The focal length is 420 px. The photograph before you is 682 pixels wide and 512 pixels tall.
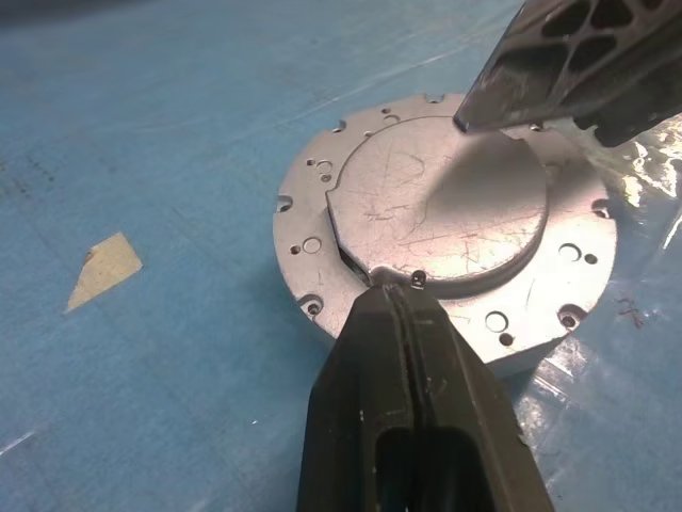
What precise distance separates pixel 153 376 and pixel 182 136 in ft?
0.452

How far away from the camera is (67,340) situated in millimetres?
139

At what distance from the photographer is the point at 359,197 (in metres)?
0.119

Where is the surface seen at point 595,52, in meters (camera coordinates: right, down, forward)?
(0.055, -0.045, 0.091)

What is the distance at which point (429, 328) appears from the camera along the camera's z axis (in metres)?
0.075

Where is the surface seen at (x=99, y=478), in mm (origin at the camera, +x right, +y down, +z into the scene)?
(-65, 58, 111)

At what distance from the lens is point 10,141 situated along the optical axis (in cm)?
22.1

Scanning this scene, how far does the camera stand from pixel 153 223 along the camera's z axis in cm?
17.6

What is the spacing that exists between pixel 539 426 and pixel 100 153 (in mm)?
227

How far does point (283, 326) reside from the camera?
0.468 feet

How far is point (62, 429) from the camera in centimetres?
11.9

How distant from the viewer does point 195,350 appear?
0.137 m

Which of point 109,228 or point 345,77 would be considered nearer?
point 109,228

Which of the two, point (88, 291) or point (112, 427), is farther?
point (88, 291)

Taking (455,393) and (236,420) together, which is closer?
(455,393)

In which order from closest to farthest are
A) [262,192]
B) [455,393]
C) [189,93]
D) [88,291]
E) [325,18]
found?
1. [455,393]
2. [88,291]
3. [262,192]
4. [189,93]
5. [325,18]

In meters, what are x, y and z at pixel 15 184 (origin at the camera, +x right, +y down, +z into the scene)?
(-0.155, -0.036, 0.196)

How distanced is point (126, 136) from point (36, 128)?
5.5 cm

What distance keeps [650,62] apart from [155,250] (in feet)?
0.542

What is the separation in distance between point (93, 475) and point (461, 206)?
12.2cm

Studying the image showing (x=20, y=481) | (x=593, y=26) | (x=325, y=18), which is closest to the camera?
(x=593, y=26)

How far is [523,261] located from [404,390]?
0.060m

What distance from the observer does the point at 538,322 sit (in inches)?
3.89
